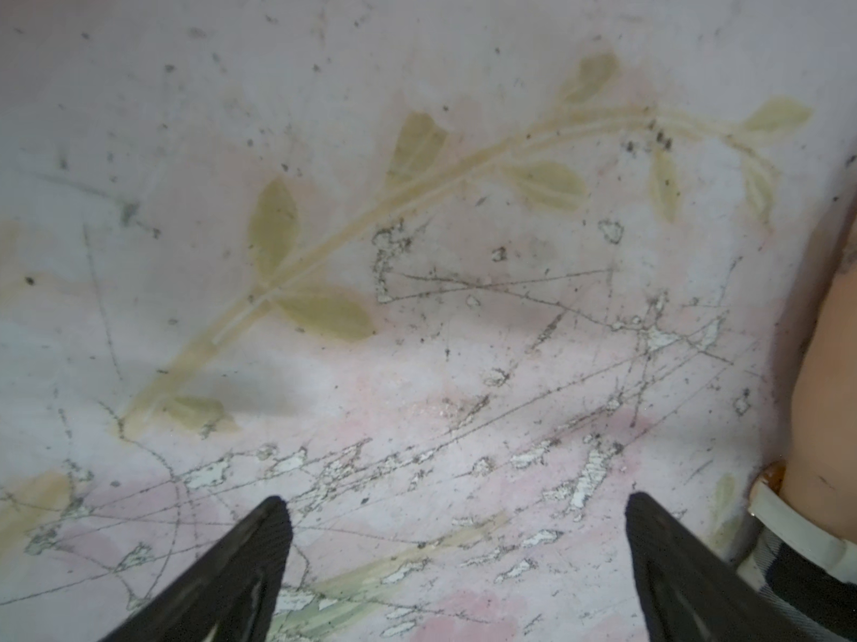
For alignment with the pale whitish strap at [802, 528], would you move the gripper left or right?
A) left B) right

B

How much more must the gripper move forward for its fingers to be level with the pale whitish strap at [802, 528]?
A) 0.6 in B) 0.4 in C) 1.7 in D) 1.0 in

C

